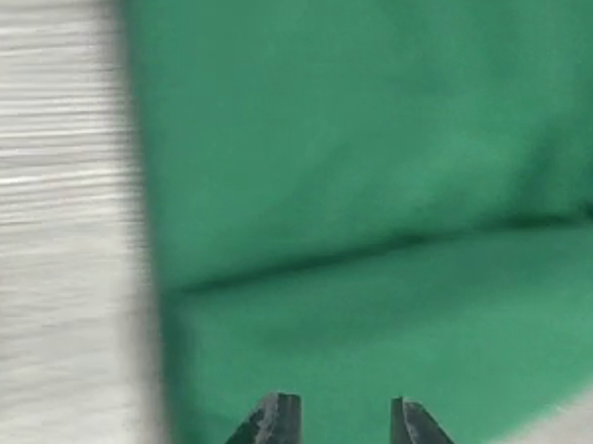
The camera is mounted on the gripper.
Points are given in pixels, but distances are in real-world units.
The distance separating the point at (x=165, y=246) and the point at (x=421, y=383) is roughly 10 centimeters.
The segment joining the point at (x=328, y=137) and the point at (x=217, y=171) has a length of 4 centimeters.
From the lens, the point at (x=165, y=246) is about 23 centimeters away.
